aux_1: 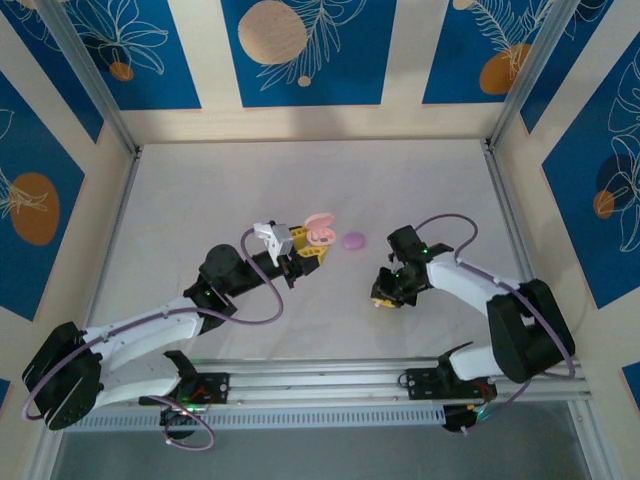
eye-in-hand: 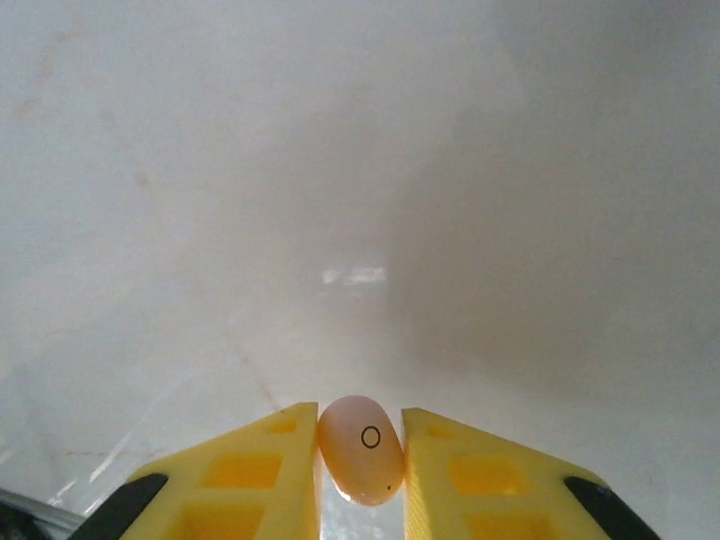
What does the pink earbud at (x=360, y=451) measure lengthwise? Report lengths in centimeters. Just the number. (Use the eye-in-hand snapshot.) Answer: 2.0
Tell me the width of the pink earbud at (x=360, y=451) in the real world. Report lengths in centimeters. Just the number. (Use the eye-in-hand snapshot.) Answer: 1.4
